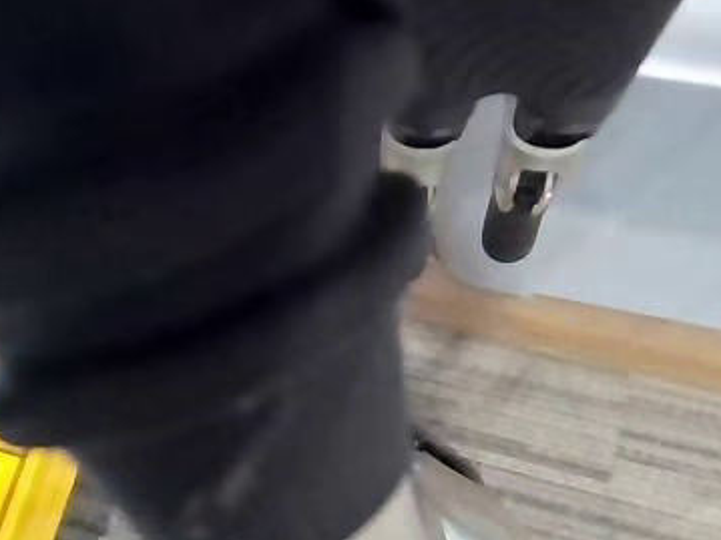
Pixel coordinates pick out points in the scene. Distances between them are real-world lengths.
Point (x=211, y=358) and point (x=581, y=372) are 637 mm apart.
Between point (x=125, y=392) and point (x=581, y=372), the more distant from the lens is point (x=581, y=372).
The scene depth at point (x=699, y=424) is 633 mm.
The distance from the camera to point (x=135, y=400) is 60 mm.
